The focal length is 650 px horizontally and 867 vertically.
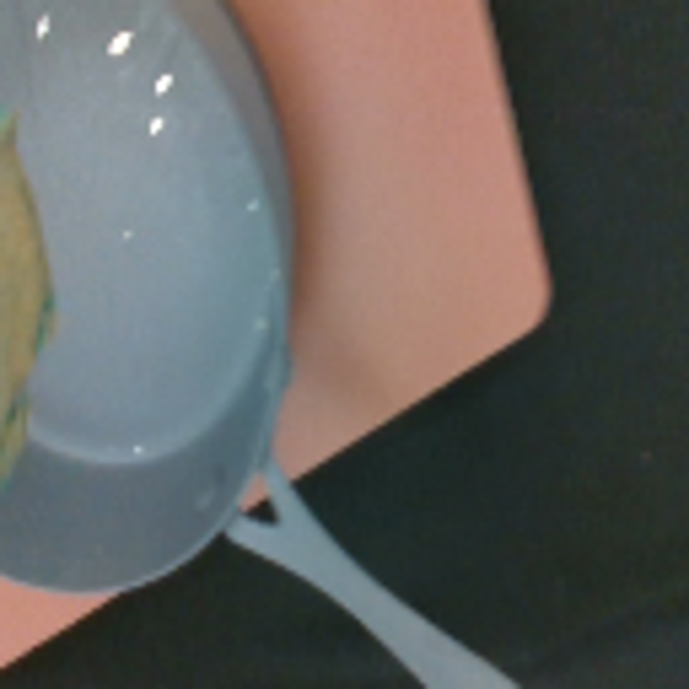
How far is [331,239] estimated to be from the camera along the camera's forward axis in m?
0.205

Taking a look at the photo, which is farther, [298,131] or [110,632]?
[110,632]

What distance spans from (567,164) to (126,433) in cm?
16.0

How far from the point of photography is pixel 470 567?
268mm

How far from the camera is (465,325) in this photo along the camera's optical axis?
8.34 inches

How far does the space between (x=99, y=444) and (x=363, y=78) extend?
12.3 cm

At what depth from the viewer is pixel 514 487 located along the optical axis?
0.843 feet

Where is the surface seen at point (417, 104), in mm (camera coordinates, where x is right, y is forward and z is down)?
(22, 192, -54)

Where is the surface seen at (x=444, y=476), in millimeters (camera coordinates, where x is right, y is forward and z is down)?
(39, 255, 37)

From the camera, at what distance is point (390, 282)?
209mm

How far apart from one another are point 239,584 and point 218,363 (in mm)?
90

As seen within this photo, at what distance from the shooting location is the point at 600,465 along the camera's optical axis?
25.4 centimetres

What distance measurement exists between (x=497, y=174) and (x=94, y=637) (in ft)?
0.699

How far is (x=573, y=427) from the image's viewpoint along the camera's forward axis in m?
0.249

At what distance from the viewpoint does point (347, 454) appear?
250 mm

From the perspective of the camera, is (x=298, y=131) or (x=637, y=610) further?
(x=637, y=610)

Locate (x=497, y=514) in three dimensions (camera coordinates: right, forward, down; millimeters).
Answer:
(61, 261, 49)

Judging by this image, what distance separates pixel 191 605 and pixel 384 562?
3.18 inches

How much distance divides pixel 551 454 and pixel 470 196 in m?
0.093

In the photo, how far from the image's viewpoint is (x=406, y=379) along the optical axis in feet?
0.715
